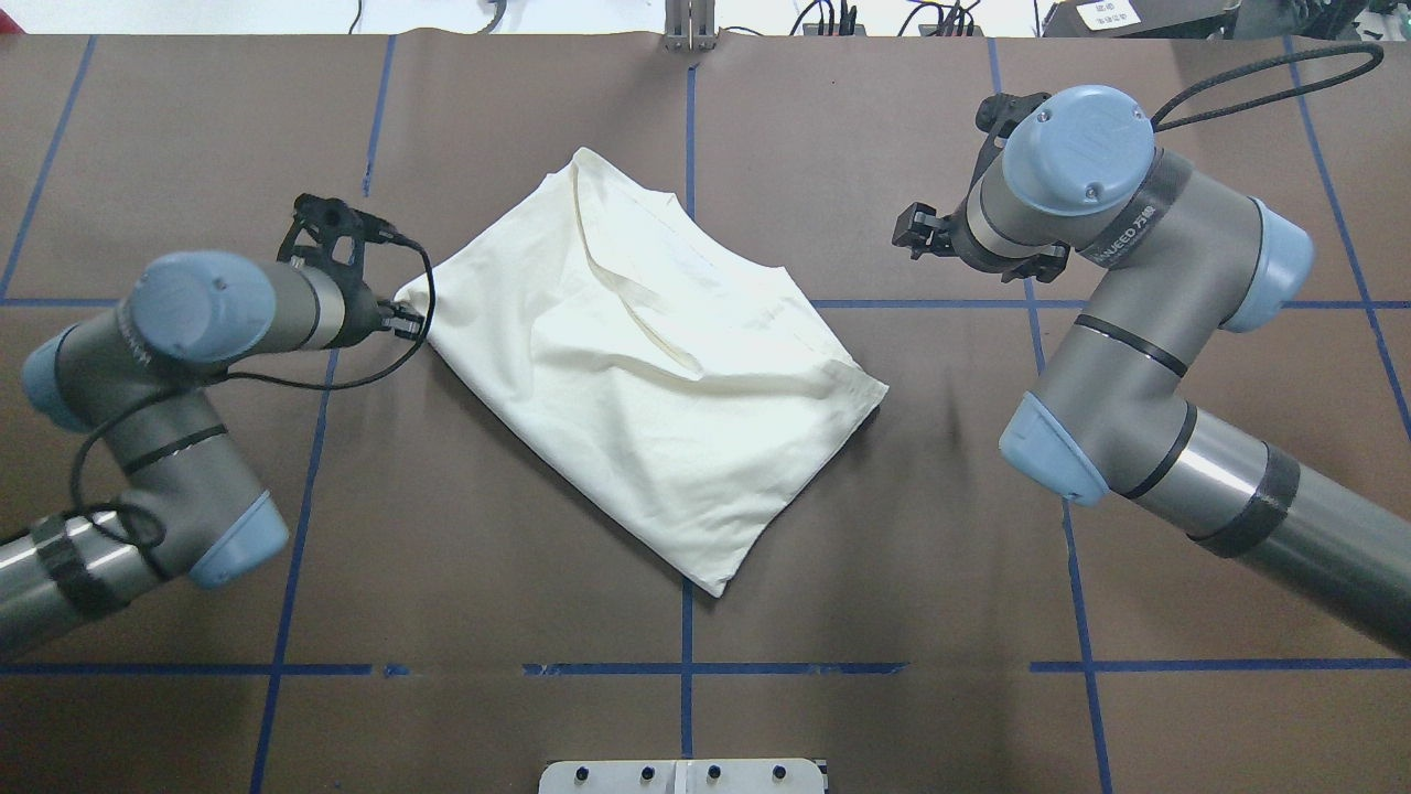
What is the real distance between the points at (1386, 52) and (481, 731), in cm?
141.0
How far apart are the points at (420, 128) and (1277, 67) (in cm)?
112.9
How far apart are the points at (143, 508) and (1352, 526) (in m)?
0.797
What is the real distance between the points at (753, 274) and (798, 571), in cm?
34.3
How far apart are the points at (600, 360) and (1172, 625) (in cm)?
65.2
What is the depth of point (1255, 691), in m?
0.757
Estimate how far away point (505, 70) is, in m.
1.022
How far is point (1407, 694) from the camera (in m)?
0.759
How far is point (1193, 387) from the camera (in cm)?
86.6
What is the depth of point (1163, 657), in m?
0.766
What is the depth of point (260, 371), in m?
0.860
